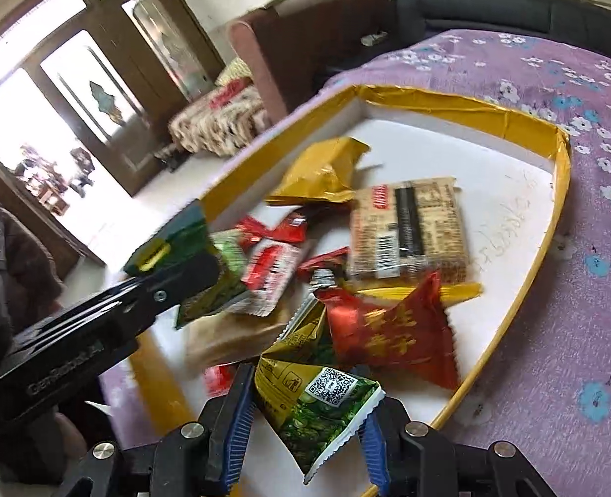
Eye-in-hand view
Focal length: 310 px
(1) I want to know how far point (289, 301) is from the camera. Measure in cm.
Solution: 18.4 cm
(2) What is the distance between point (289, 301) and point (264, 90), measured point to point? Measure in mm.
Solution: 1381 mm
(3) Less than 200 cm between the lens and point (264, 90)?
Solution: yes
